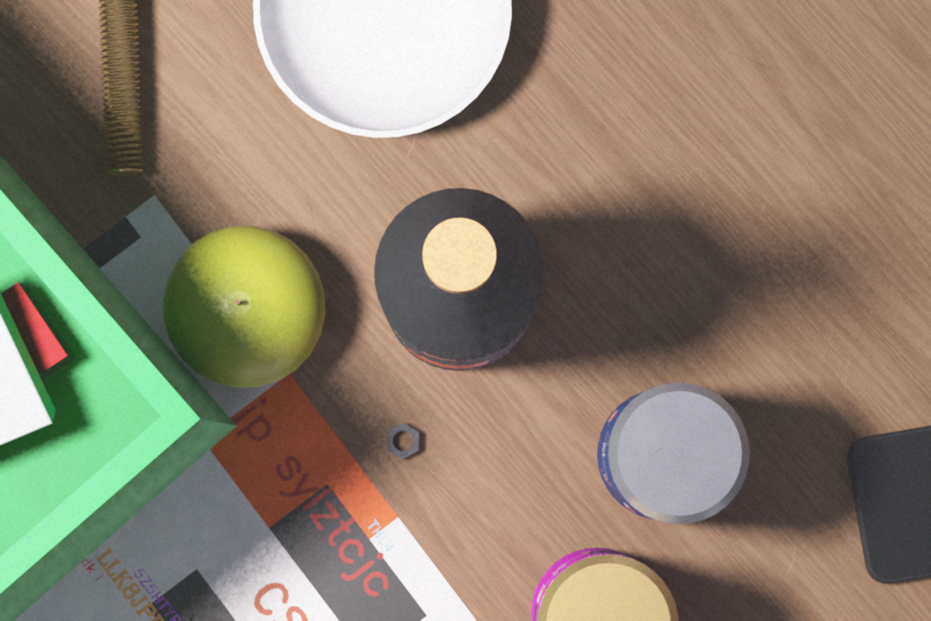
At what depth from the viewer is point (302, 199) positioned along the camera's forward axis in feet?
5.026

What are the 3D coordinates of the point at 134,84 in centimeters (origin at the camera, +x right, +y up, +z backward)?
(-16.5, 11.3, -150.7)

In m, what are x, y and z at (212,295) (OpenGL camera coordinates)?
(-0.122, 0.007, -1.456)

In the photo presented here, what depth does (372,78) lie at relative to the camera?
153.1 cm

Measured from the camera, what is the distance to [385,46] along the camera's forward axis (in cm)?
153.2

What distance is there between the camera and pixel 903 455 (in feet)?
4.980

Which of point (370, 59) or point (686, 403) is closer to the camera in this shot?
point (686, 403)

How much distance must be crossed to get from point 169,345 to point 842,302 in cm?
34.2

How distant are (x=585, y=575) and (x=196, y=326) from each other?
0.227 metres

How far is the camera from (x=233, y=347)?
1.458 meters

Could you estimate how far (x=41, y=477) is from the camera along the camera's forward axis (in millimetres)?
1521

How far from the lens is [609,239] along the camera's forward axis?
153.1cm

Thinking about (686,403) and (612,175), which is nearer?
(686,403)

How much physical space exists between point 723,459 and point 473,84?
239 mm

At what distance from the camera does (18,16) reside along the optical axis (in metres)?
1.536

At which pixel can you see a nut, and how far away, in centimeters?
(394, 432), 151.7 centimeters

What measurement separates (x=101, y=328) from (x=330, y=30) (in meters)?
0.285

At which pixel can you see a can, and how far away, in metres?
(673, 453), 1.404 metres

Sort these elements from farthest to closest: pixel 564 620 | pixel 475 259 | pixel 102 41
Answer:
pixel 102 41 > pixel 564 620 > pixel 475 259
